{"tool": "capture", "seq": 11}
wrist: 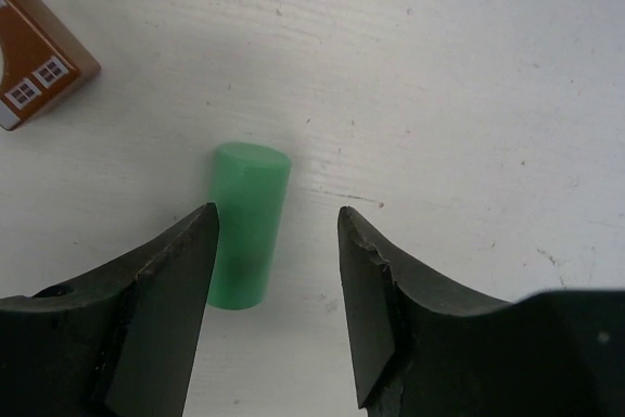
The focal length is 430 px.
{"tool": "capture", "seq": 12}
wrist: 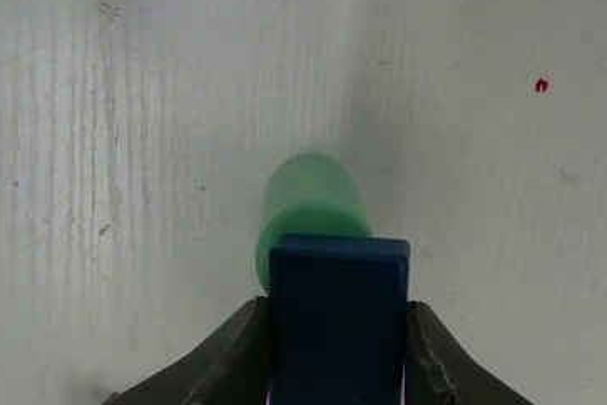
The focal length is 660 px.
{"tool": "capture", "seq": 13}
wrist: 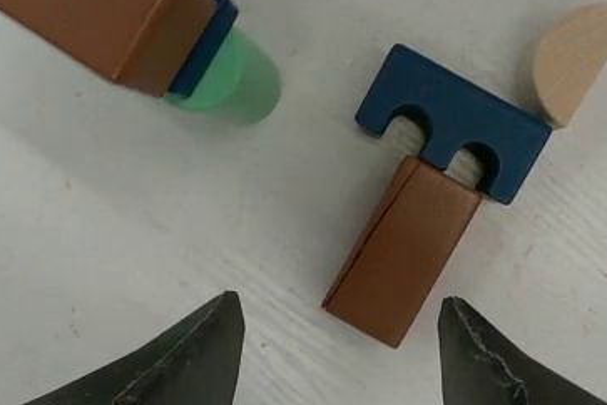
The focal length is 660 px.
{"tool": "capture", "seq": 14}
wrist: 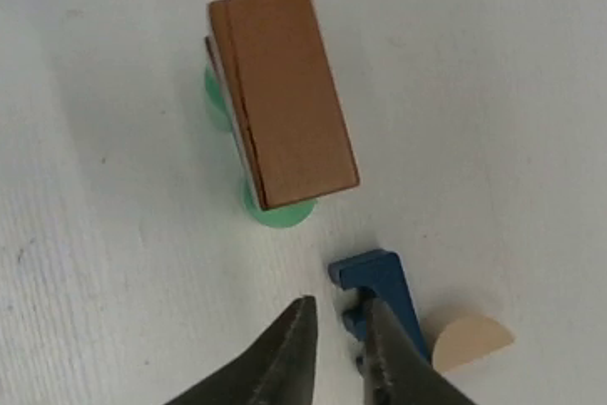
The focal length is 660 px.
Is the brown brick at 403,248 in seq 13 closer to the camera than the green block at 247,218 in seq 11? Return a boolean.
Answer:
false
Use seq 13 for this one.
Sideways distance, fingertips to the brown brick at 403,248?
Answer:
0.7 inches to the right
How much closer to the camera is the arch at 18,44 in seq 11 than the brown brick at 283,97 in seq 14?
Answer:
2.5 inches
